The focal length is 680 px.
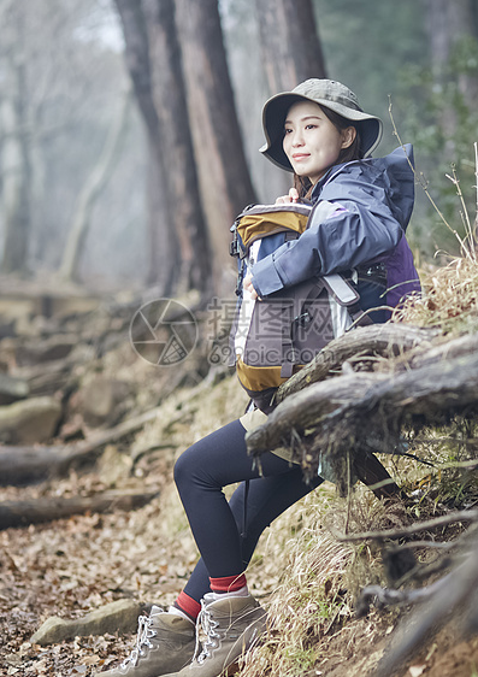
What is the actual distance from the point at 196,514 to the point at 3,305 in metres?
12.3

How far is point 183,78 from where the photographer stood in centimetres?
949

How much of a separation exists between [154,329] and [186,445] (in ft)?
8.12

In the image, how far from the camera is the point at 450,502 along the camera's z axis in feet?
9.80

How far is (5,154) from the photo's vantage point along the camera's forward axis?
2382 centimetres

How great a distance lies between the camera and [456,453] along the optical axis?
9.99 ft

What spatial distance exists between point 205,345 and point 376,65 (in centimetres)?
1551

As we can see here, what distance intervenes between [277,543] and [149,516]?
185 cm

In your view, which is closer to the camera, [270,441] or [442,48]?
[270,441]

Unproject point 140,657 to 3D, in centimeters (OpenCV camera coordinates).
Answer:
(-43, 138, 297)

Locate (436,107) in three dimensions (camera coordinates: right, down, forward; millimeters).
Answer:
(2744, -3205, 9494)

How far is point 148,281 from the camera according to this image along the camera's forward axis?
14888mm

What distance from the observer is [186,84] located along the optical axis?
8429mm

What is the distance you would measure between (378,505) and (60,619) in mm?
1985

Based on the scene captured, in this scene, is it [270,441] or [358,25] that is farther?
[358,25]

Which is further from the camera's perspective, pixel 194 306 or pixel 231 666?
pixel 194 306

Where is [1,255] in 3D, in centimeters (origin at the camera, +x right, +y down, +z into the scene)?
(-734, -255, 2106)

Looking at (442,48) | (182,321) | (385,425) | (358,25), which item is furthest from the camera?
(358,25)

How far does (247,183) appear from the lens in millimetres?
7740

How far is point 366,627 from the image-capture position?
258cm

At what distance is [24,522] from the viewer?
571 centimetres

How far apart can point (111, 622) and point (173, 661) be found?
988 mm

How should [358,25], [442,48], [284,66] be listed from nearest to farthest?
[284,66] → [442,48] → [358,25]
